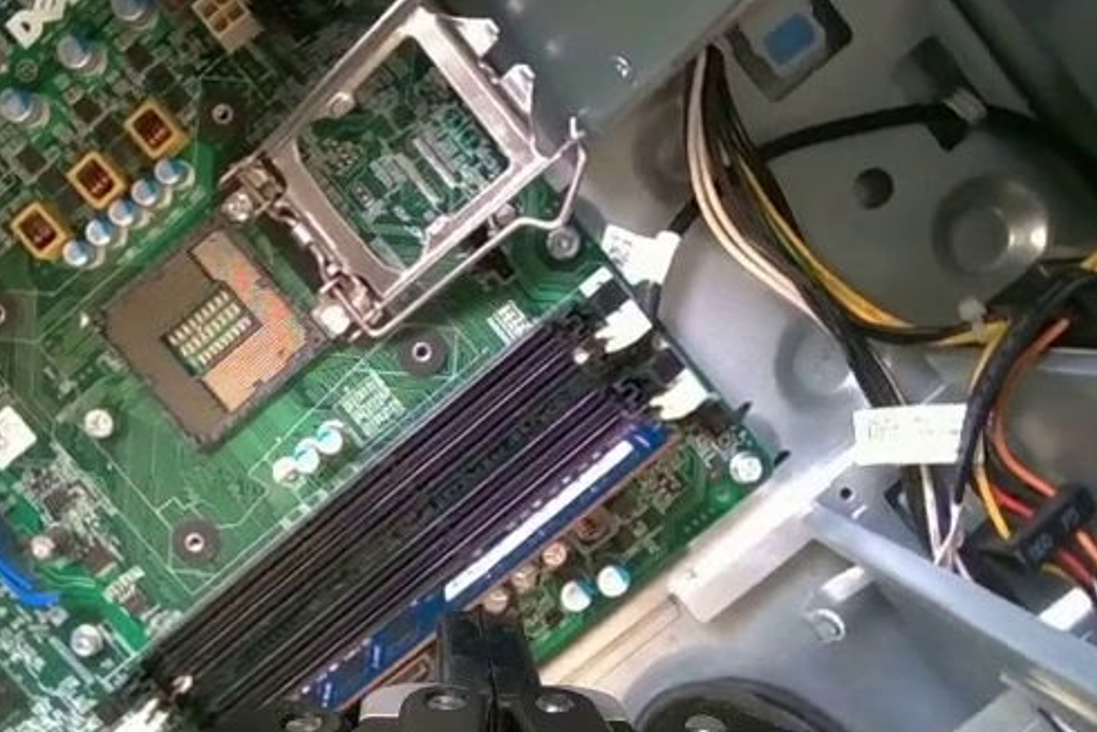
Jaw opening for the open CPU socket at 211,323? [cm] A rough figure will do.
4 centimeters or so.
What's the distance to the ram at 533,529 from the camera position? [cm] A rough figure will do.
Depth: 20 centimeters.
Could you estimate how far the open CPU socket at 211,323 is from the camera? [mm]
Approximately 217 millimeters.
